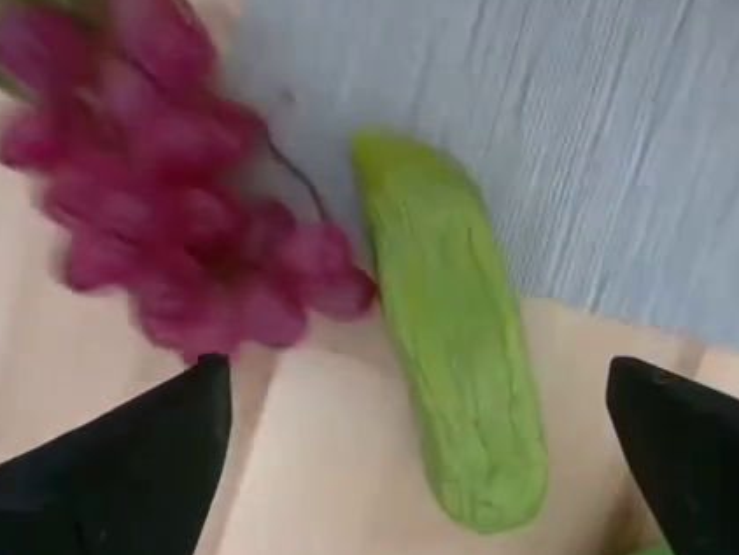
Input: Specify the displacement of the fingertips to the grapes, resolved along the gripper's left-right, up-down and forward-back axes. Use metres. Return JSON. Count right and up and forward as positive.
Output: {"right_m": -0.068, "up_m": 0.014, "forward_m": 0.044}
Input: Which way should the end effector shift to line up with the cucumber, left or right? Return JSON.
Output: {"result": "right"}
Input: Estimate depth: the cucumber. Use metres. Return JSON.
Output: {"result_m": 0.158}
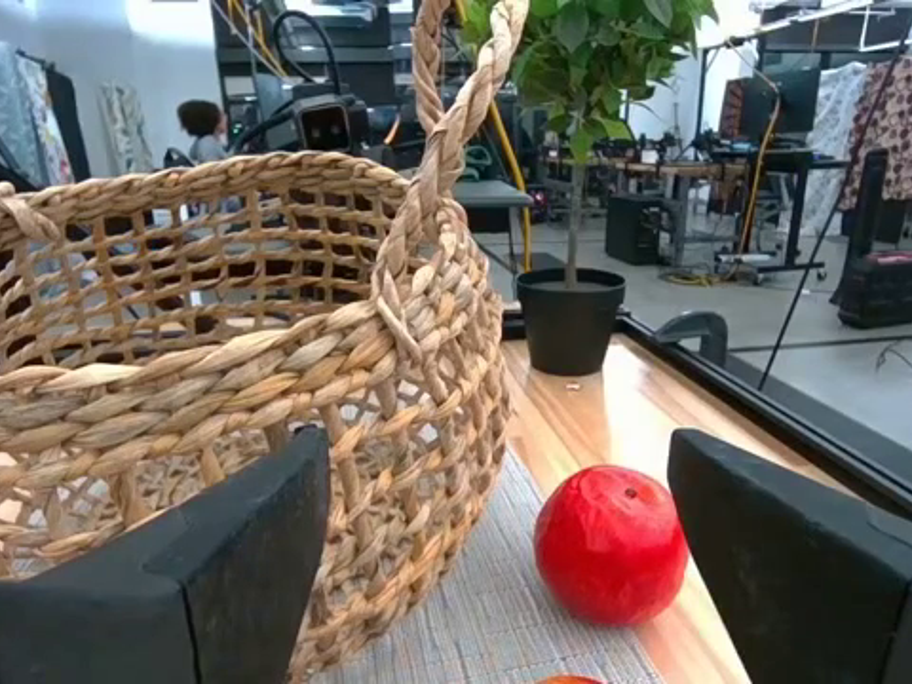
Input: Specify the displacement of the fingertips to the red apple at (608,544), resolved along the gripper's left-right, up-down and forward-back axes. Use metres. Return JSON. Use signs: + is right and up and forward.
Output: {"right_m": 0.065, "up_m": -0.136, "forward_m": 0.146}
